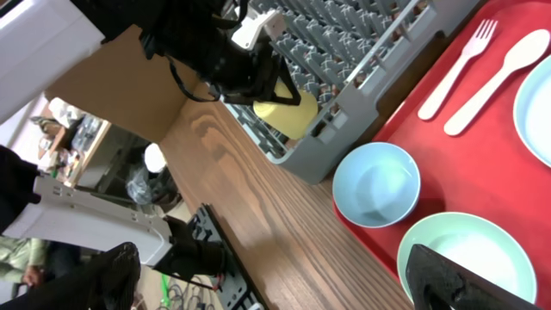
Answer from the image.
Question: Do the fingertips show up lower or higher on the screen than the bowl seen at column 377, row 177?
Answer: Lower.

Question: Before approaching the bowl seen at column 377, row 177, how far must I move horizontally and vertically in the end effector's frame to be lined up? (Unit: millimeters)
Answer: Right: 155 mm, down: 135 mm.

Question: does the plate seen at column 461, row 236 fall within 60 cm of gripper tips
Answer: Yes.

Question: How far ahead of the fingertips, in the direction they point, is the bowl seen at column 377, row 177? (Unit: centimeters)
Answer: Approx. 29.6 cm.

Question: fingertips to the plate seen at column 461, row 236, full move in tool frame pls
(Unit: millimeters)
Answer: Right: 221 mm, down: 152 mm, forward: 186 mm.

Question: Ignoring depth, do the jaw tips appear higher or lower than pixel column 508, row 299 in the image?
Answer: Higher.

